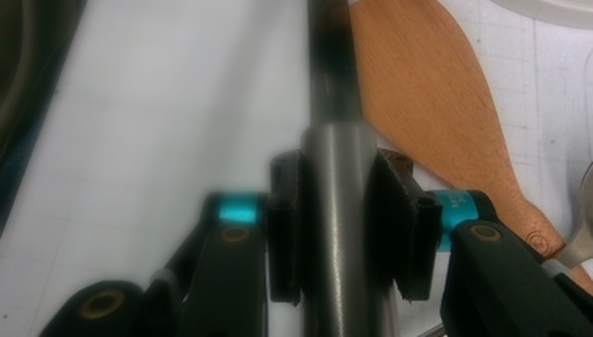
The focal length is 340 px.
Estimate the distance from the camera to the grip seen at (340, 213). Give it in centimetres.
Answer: 8.5 cm.
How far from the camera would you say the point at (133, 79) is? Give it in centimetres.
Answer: 17.7 cm.
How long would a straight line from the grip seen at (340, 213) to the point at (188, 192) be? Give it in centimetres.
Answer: 9.8 cm.
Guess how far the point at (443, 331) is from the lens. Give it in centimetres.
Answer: 13.2 cm.
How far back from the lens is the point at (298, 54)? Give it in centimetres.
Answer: 18.0 cm.
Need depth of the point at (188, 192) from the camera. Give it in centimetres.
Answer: 16.2 cm.
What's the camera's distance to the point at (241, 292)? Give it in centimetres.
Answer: 5.5 cm.
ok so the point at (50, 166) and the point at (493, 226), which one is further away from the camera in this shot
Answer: The point at (50, 166).
